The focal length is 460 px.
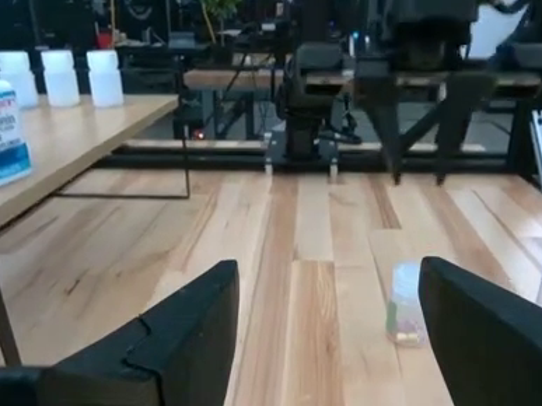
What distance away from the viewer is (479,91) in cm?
31.4

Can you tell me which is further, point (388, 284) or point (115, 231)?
point (115, 231)

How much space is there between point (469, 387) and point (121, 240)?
516mm

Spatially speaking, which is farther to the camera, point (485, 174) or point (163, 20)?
point (163, 20)

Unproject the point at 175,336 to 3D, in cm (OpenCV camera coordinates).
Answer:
(-1.4, 2.0, 6.8)

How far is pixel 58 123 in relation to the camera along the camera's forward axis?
0.46m

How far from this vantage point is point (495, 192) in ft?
2.22

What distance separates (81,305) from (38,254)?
13.4cm

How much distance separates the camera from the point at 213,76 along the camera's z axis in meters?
2.05

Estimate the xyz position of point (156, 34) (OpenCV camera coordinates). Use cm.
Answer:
(-84.5, -124.4, 336.0)

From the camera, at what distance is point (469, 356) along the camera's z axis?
3.23 inches

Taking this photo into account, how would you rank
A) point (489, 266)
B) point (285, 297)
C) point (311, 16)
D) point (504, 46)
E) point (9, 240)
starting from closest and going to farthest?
1. point (504, 46)
2. point (285, 297)
3. point (489, 266)
4. point (9, 240)
5. point (311, 16)

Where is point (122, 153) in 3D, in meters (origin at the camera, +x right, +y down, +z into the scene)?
(-0.267, -0.089, 0.825)

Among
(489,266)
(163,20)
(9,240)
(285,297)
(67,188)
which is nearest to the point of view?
(285,297)

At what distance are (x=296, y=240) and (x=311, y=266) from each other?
0.07 metres

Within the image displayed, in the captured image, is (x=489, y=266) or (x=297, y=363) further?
(x=489, y=266)

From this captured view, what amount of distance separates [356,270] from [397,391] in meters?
0.17

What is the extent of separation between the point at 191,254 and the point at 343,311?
0.19 metres

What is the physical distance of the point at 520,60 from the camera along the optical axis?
0.30m

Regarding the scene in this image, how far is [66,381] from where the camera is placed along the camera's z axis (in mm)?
40

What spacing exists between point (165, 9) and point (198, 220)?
122.60 inches

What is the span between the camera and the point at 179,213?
0.62m

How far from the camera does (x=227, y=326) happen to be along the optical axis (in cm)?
9.3
